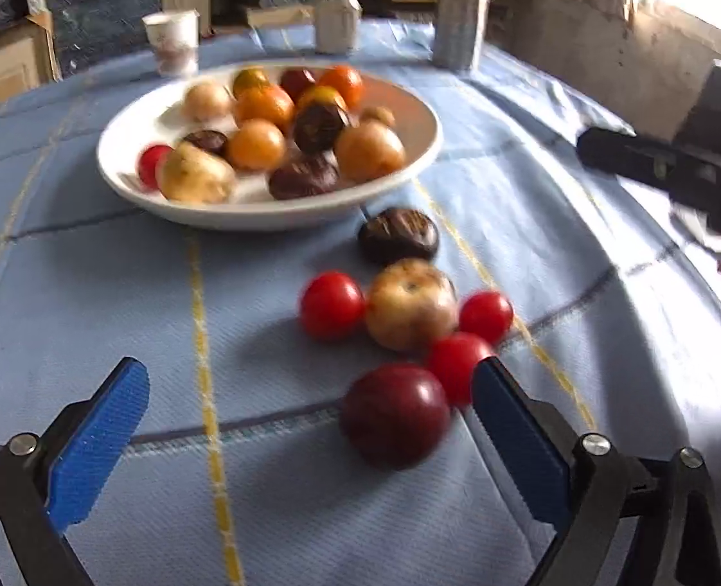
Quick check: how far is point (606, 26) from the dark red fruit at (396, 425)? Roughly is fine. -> About 166 centimetres.
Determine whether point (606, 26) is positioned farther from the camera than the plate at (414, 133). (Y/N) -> Y.
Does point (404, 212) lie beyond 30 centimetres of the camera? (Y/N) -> N.
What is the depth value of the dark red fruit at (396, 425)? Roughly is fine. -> About 13 centimetres.
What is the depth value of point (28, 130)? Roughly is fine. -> About 32 centimetres.
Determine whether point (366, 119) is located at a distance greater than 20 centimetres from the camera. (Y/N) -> Y.
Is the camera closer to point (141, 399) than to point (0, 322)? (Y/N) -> Y.
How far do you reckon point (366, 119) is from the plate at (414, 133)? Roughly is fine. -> About 4 centimetres.
